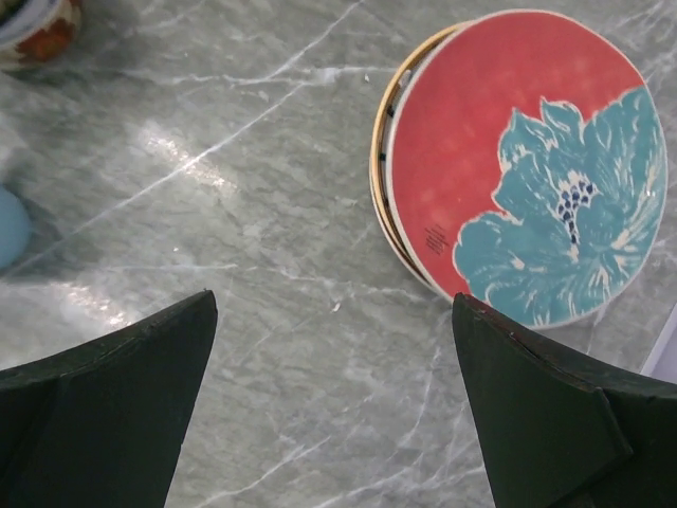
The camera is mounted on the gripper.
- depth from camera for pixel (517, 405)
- around 3.6 inches
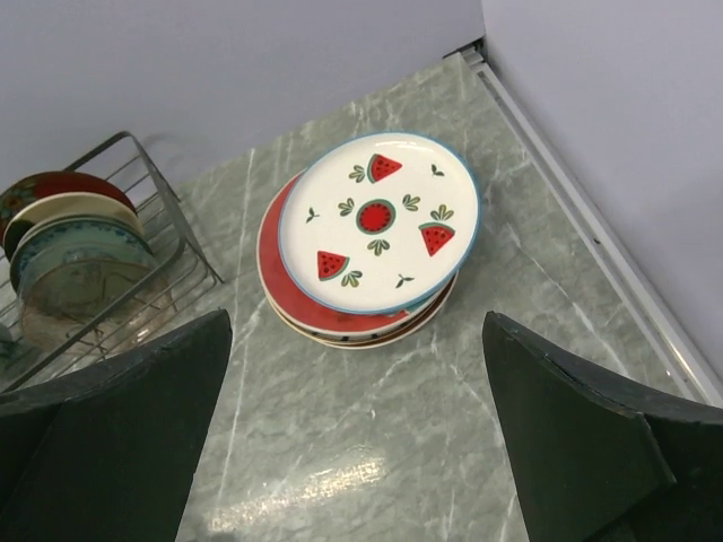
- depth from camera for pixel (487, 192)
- around 19.9 inches
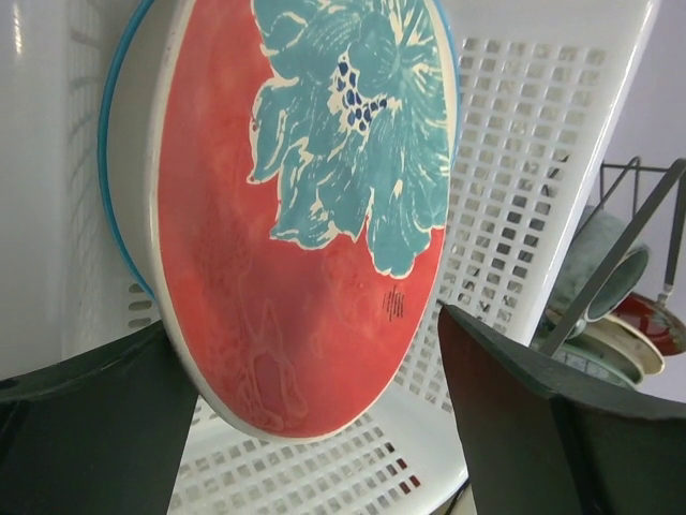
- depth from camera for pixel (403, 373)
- around 12.3 inches
